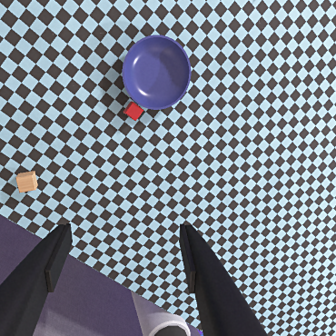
- tool tip to the cube at (133,111), distance please
Answer in centimetres.
- 28.2 centimeters
- Say the depth of the bowl at (156,72). Answer in centimetres.
- 42.1 centimeters
- can u tell if the bowl at (156,72) is left or right of gripper
- right
